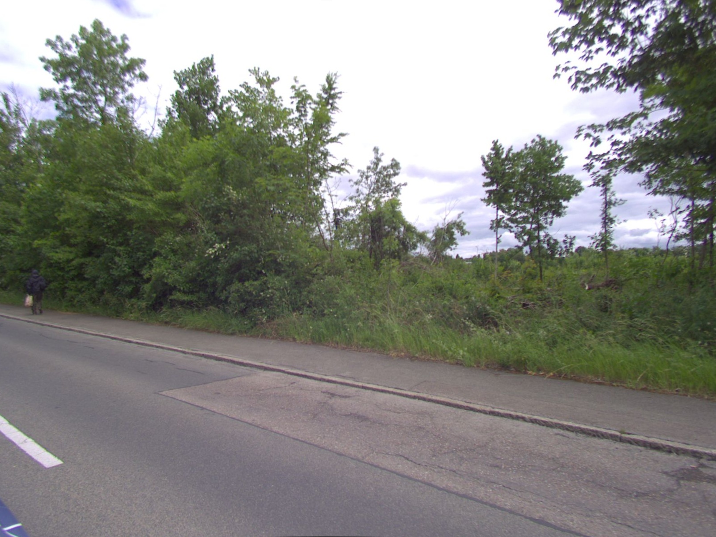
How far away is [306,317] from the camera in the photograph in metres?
10.5

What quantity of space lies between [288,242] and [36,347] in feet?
20.6

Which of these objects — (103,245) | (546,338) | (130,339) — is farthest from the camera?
(103,245)

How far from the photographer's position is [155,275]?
46.8 ft

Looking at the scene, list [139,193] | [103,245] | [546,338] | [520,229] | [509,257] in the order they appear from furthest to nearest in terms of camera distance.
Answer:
[509,257], [520,229], [103,245], [139,193], [546,338]

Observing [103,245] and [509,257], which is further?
[509,257]

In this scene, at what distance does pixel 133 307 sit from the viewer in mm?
14584

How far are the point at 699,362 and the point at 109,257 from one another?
15.4 metres

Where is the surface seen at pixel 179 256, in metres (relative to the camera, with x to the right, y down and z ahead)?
(-5.56, -0.36, 13.55)

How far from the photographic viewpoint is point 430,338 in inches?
315

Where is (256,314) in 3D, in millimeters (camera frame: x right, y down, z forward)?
(-2507, 1090, 10821)

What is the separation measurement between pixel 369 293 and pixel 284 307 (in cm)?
248

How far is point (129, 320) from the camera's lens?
13904 mm

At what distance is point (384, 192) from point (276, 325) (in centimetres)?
3004

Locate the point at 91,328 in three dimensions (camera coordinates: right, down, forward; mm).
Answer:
(-8064, 1765, 13001)

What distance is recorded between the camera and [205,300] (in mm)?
12574

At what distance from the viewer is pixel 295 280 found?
10.7 m

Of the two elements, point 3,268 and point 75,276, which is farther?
point 3,268

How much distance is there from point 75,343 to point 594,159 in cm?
1236

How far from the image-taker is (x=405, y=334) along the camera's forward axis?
8.11 metres

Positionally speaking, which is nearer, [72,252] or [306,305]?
[306,305]

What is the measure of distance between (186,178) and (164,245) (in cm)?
228

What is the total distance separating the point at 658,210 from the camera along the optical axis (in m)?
10.9
